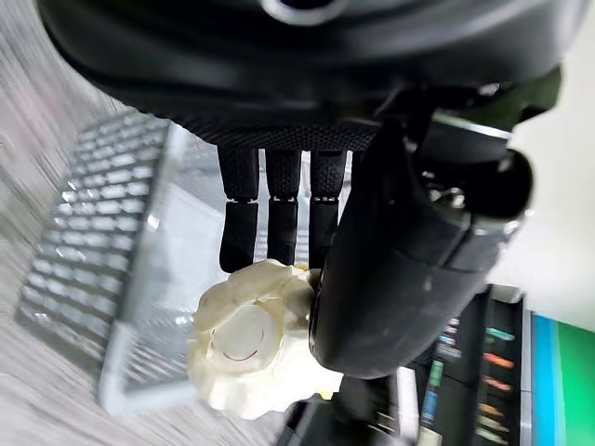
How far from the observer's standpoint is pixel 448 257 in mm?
49

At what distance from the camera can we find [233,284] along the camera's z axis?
106mm

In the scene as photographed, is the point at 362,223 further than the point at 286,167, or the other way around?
the point at 286,167

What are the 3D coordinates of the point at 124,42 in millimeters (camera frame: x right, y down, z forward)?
(-29, -29, 43)

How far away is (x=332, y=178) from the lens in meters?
0.14

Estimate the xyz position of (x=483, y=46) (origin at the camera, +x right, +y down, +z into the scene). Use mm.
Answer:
(25, -27, 40)

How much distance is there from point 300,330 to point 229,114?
0.220 feet

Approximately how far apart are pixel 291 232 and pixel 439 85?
120 millimetres

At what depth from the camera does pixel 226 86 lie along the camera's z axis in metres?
0.05

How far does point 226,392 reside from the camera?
0.327ft

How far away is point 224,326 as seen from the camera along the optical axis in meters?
0.10

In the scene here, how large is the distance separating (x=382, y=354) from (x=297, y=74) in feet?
0.22

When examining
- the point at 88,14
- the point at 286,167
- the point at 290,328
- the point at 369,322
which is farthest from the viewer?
the point at 286,167

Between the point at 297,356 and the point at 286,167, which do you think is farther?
the point at 286,167

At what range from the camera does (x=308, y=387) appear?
10.4 cm

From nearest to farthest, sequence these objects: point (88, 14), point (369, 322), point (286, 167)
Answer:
point (88, 14), point (369, 322), point (286, 167)

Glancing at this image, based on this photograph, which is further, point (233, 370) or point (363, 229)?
point (233, 370)

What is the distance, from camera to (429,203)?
0.04 metres

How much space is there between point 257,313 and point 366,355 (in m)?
0.04

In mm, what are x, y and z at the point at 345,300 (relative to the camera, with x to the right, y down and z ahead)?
(8, 16, 68)

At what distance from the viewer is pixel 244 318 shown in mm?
98

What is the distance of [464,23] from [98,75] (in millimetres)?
59

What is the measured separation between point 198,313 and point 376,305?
80 mm
